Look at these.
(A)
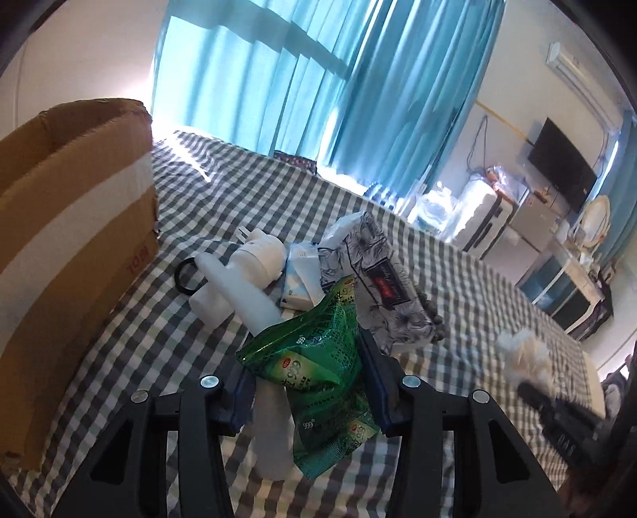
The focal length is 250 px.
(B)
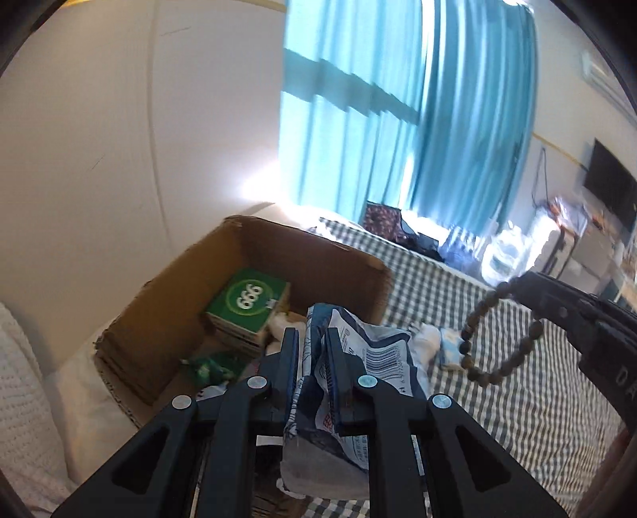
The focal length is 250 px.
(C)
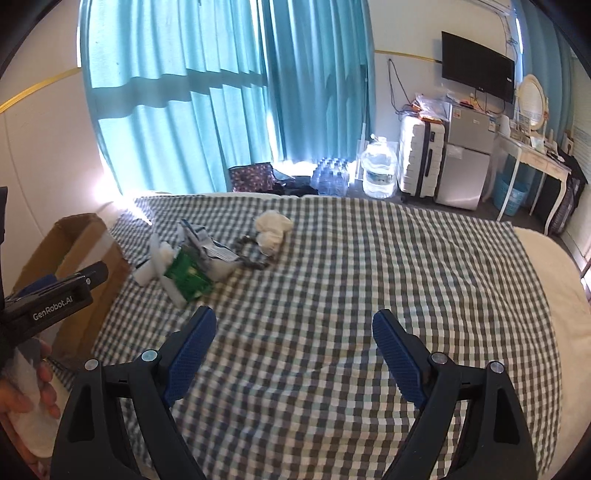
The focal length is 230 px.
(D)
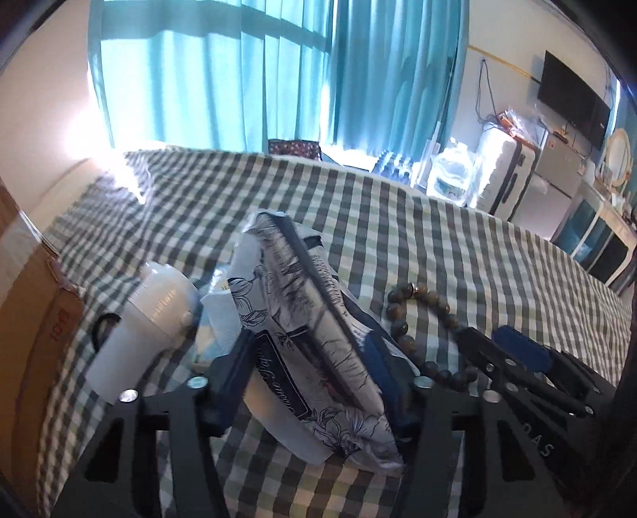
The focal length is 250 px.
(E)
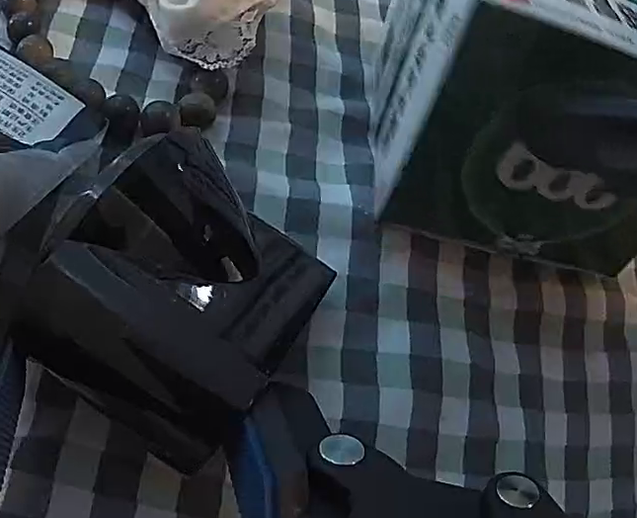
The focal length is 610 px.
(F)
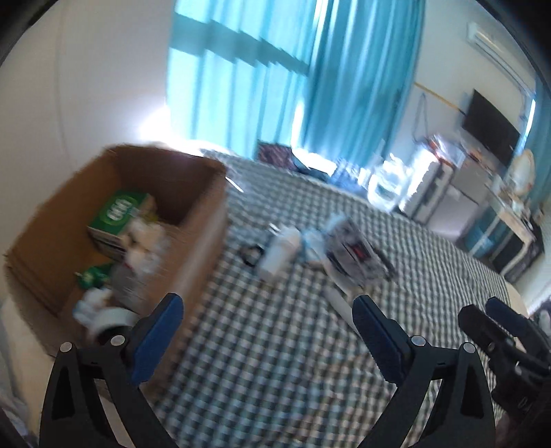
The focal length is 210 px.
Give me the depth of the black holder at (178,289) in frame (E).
100 mm.
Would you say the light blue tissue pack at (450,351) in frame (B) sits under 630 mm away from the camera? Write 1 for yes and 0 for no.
1
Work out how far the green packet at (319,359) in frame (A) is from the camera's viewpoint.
95 mm.
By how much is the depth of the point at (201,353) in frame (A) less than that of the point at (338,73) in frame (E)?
30 mm.
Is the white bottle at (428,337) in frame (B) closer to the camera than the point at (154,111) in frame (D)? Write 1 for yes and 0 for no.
1
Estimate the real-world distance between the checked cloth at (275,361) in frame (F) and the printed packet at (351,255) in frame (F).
190 mm.
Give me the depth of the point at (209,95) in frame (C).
1048 mm.
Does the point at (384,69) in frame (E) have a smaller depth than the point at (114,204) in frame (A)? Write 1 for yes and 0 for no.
0
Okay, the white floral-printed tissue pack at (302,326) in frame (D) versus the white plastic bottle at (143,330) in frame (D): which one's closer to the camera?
The white floral-printed tissue pack.
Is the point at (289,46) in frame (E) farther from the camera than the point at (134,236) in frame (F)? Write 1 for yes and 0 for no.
0
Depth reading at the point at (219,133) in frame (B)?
403 mm.
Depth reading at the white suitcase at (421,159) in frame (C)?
1296 mm.
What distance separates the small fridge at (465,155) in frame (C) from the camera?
1150 mm.
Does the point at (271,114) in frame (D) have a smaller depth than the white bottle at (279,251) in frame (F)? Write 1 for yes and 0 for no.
0
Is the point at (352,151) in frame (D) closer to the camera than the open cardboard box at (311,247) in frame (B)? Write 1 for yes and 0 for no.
0
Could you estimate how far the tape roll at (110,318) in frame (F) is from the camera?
162 mm.
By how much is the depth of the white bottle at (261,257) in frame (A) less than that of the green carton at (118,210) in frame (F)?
53 mm.
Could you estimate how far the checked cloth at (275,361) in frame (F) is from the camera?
234 mm.
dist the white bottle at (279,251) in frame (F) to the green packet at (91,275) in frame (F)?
291 mm.
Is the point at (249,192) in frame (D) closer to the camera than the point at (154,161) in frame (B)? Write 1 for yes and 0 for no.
1
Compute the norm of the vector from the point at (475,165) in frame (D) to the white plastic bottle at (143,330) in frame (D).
1665 mm.
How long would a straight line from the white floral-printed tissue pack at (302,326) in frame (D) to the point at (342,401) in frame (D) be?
34 mm.
